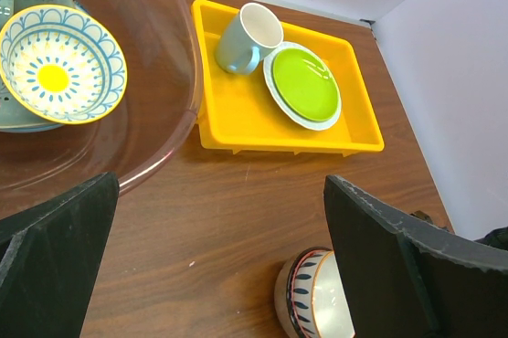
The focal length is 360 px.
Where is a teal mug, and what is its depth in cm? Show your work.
Location: (254, 32)
Edges: (227, 70), (271, 12)
Size in pixels = sqrt((271 - 227)^2 + (70 - 12)^2) = 73 px
Real size ≈ 11.7 cm
Depth = focal length * real size / size in pixels = 360 * 11.7 / 73 = 57.7 cm
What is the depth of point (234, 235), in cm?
50.1
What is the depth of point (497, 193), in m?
0.776
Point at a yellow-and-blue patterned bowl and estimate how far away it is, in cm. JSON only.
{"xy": [61, 63], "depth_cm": 38.4}
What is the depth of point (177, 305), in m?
0.424
